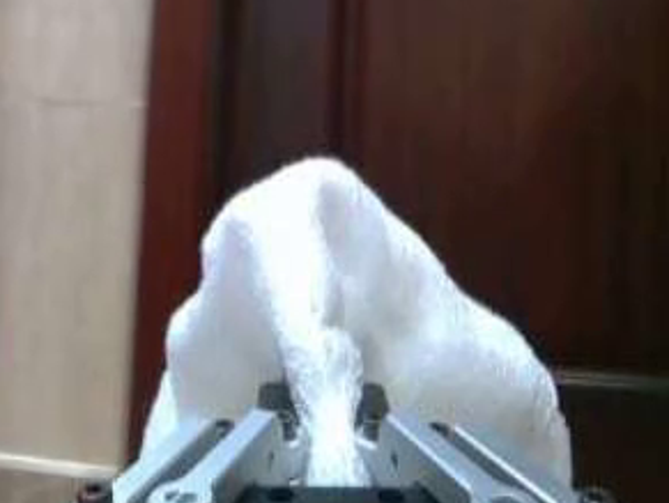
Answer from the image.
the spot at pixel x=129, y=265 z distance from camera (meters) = 0.783
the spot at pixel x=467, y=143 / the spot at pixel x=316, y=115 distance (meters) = 0.178
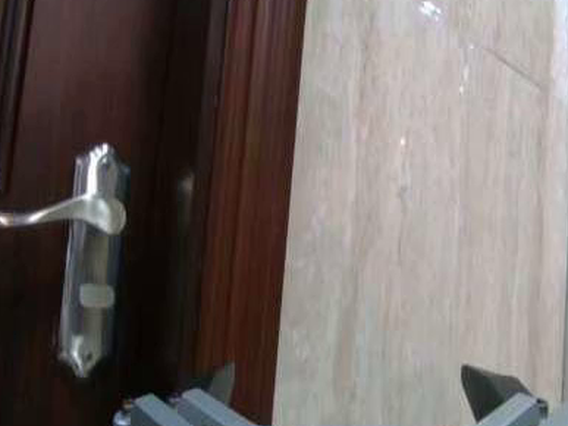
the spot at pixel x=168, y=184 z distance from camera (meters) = 0.459
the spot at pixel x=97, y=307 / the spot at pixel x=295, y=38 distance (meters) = 0.250
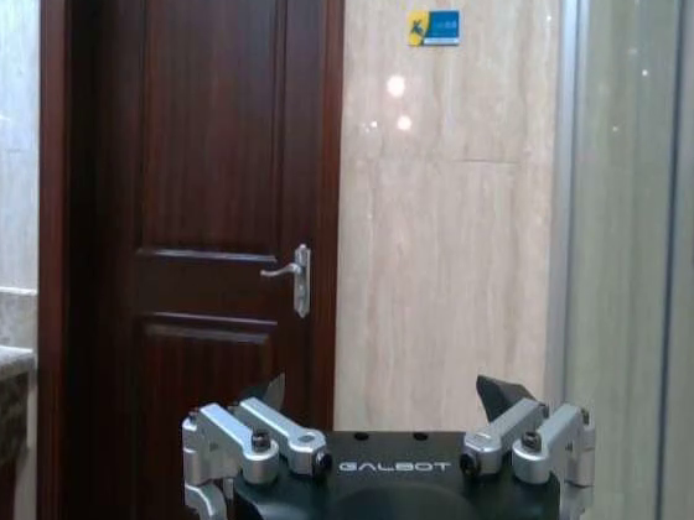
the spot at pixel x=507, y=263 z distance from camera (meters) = 0.929
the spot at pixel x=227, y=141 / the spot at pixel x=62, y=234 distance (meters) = 0.471
